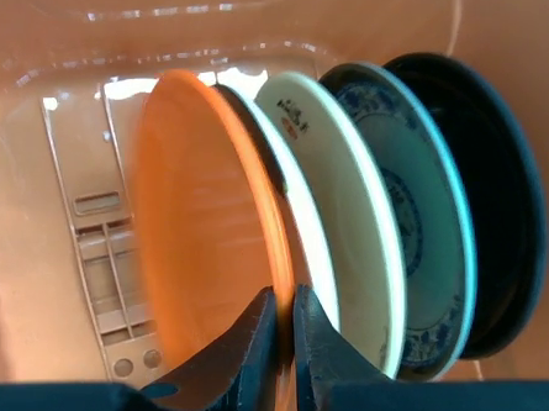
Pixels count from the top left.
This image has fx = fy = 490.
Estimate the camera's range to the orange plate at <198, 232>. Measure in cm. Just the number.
22.5

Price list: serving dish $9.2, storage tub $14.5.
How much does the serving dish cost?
The serving dish costs $9.2.

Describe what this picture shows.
Several plates or shallow dishes stand on edge in a row inside a glossy, tan-coloured container, with dark gripper fingers at the bottom around the rim of the nearest one.

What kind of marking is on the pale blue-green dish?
Dark blue decorative designs

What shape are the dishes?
They are round.

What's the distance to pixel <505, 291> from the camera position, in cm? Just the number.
18.7

